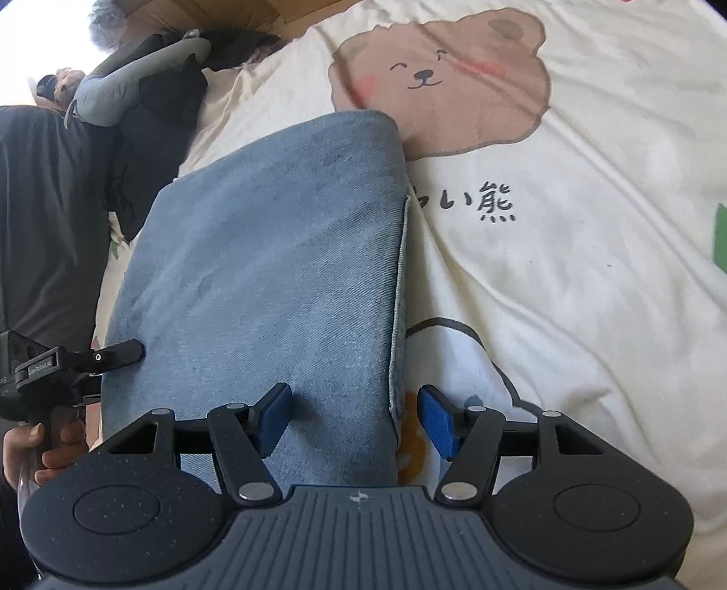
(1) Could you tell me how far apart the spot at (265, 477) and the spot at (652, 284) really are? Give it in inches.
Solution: 6.1
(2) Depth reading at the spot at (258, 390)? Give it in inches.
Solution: 6.5
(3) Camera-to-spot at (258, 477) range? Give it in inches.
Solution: 2.4
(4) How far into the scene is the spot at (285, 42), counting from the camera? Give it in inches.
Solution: 16.2
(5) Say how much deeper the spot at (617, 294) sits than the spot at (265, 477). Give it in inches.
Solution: 2.3
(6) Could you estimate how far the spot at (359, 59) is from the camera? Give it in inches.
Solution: 9.8
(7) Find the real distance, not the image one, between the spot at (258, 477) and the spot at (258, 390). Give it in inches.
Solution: 4.3
